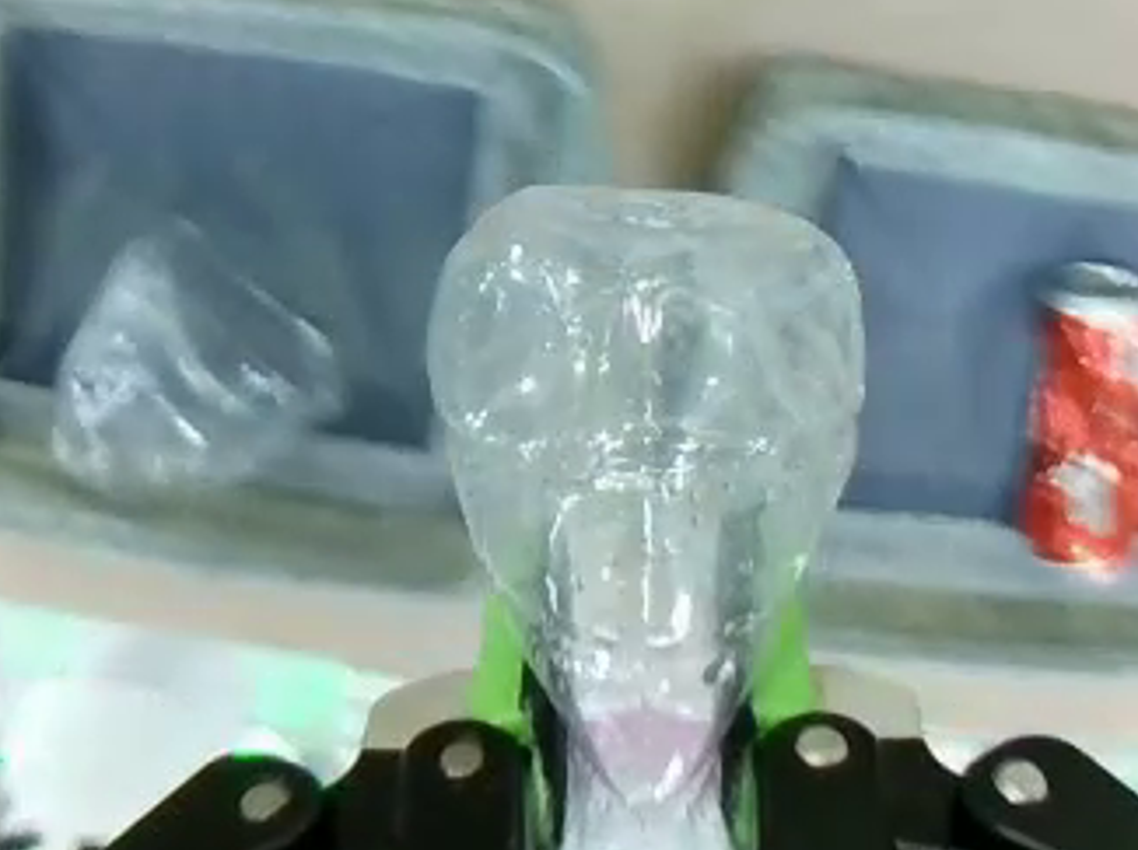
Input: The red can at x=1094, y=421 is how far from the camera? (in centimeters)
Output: about 48.6 centimeters
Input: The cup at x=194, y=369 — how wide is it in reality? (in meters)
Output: about 0.095 meters
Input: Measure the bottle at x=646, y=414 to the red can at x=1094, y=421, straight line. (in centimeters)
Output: about 42.8 centimeters
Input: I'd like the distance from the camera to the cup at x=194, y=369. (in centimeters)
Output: about 48.3 centimeters
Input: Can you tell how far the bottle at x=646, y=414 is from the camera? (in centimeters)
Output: about 11.5 centimeters
